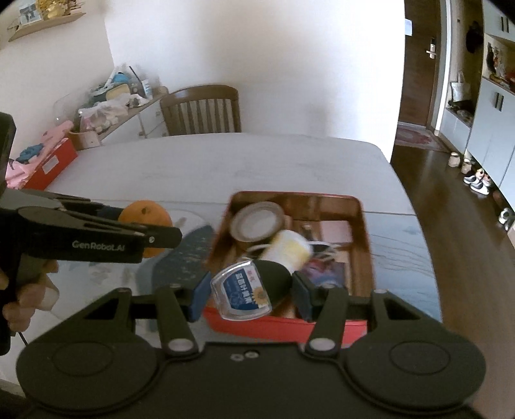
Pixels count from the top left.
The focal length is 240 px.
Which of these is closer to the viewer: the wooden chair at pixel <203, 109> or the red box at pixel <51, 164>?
Pretty sure it's the red box.
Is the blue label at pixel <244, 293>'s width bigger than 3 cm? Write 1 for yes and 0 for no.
0
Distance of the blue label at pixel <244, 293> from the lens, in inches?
5.3 in or so.
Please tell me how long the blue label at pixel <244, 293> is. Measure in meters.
About 0.023 m.
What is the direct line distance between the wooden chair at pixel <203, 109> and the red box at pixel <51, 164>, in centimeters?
Around 82.3 cm, point to point.
